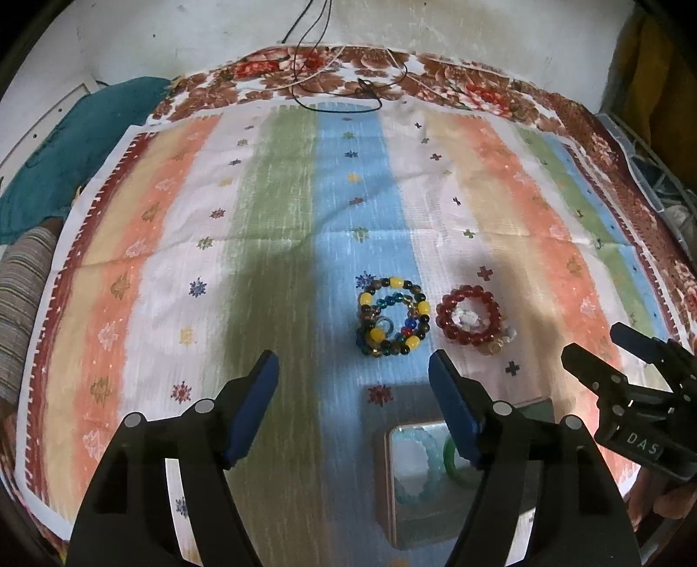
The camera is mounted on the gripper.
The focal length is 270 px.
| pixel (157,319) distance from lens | 9 in |
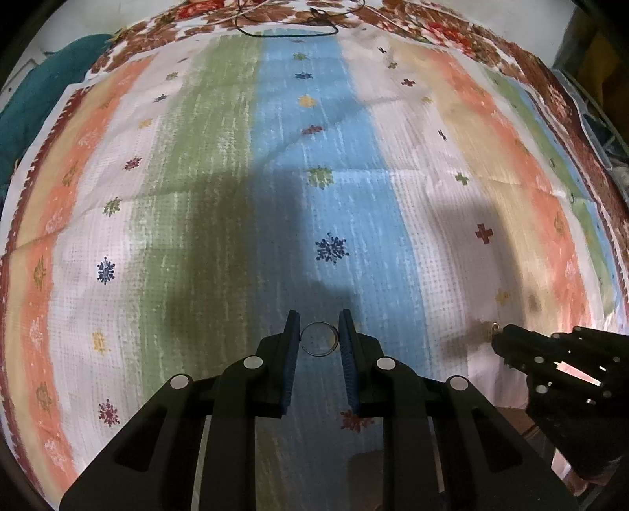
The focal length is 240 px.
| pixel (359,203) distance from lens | 7 in |
